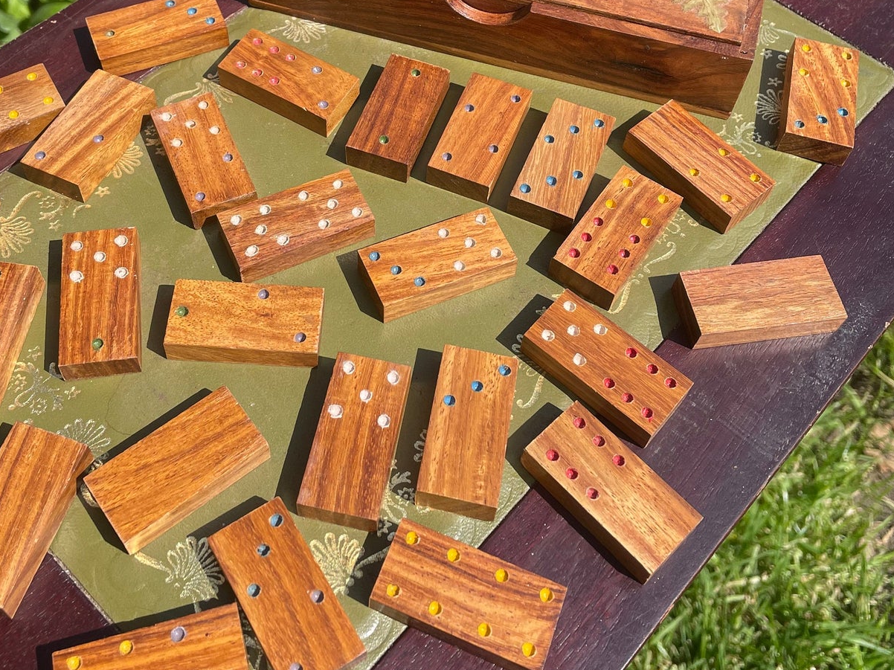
the domino with white dot seen at (x=355, y=442)_width (m): 0.02
distance from camera to the domino with white dot seen at (x=355, y=442) (m): 0.36
